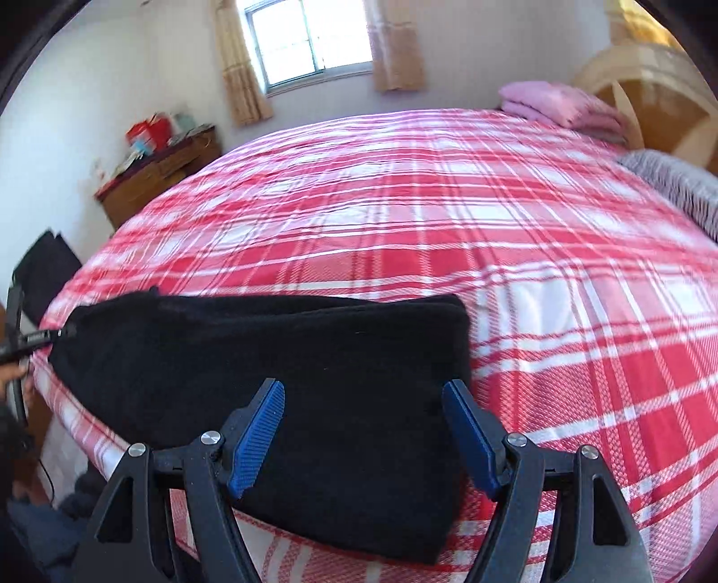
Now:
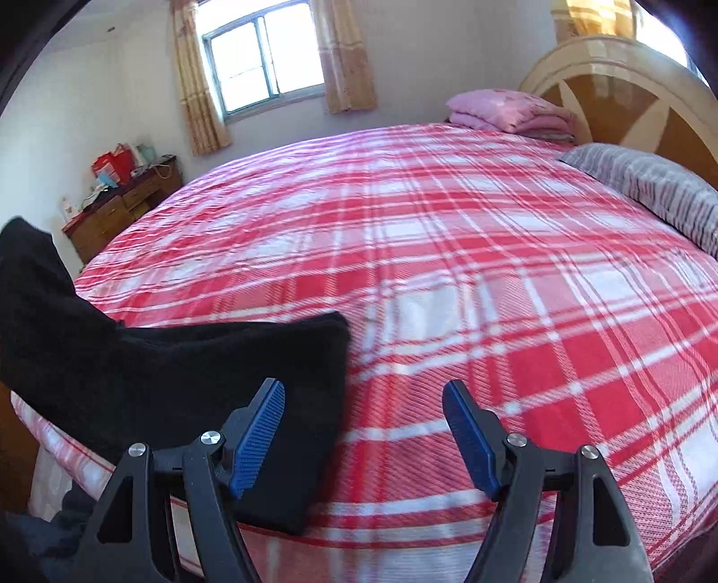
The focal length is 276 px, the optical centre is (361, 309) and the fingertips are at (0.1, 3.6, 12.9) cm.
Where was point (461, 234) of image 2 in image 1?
[549, 225]
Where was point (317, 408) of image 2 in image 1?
[429, 405]
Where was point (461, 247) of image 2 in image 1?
[554, 239]
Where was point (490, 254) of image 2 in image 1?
[584, 250]
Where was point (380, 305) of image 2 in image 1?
[490, 291]
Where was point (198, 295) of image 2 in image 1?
[255, 262]
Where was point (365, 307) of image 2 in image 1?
[474, 292]
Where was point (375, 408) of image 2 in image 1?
[503, 408]
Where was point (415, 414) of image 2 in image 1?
[545, 418]
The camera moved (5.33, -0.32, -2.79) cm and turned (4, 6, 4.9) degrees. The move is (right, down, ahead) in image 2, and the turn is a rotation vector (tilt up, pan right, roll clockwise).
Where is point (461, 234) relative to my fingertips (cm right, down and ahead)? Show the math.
In image 1: (549, 225)
Lens distortion: too large to triangulate
Estimated depth ~ 28.2 cm
Right of the camera ~ 11.0 cm
Down from the camera ~ -8.2 cm
From the fingertips = (right, down, depth) - fingertips = (11.0, -8.2, 28.2) - (0.1, 3.6, 12.9) = (10.9, -11.8, 15.3) cm
Between the fingers? no
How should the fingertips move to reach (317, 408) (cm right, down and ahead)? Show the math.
In image 1: (429, 405)
Lens distortion: too large to triangulate
Estimated depth ~ 14.9 cm
Right of the camera ~ -2.5 cm
Down from the camera ~ 5.7 cm
From the fingertips = (right, down, depth) - fingertips = (-2.5, 5.7, 14.9) - (0.1, 3.6, 12.9) = (-2.6, 2.1, 2.0) cm
Between the fingers? no
